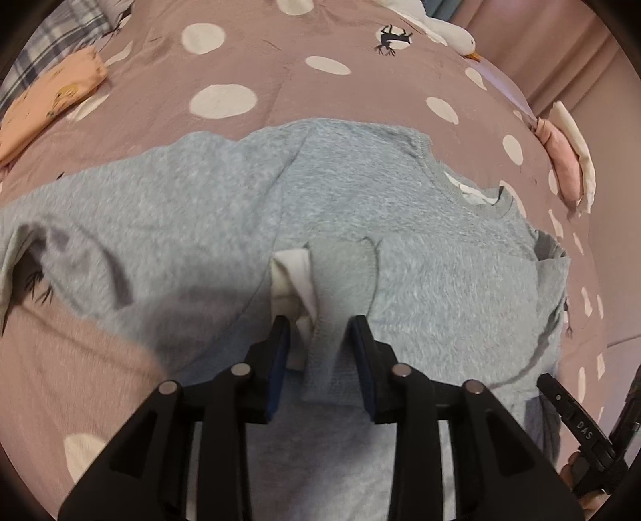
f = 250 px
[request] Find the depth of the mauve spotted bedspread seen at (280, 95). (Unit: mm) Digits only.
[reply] 213
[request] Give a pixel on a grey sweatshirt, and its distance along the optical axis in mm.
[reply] (224, 208), 137 mm
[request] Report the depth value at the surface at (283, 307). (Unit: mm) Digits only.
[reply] 124
